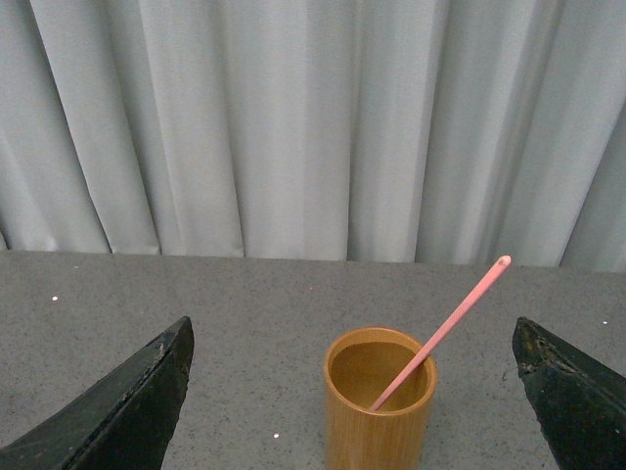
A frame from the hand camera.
<question>How big is the sideways gap from the hand to the orange-brown holder at [379, 399], and which way in mm? Answer in JSON. Positive means right.</question>
<answer>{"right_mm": 44}</answer>
<question>Tell me the up/down offset of the orange-brown holder at [379, 399] relative to the end effector's line of sight in the wrist image. [mm] Answer in JSON. Count down as positive.</question>
<answer>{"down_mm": 195}</answer>
